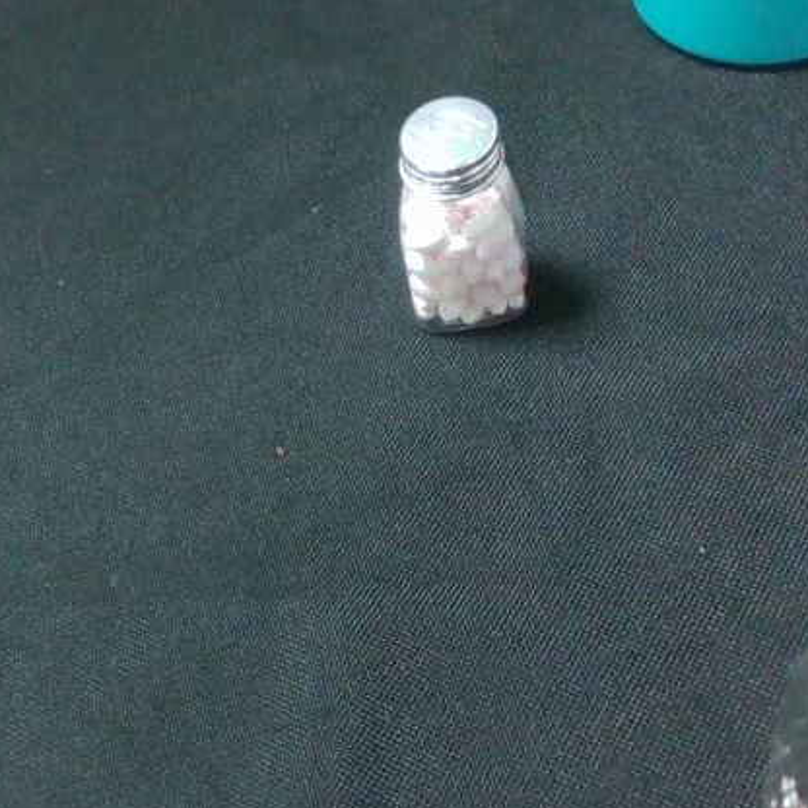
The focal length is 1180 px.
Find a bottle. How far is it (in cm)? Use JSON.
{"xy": [463, 218], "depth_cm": 39.2}
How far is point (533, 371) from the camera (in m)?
0.426
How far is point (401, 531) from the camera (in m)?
0.405
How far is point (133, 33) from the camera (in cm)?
57.9
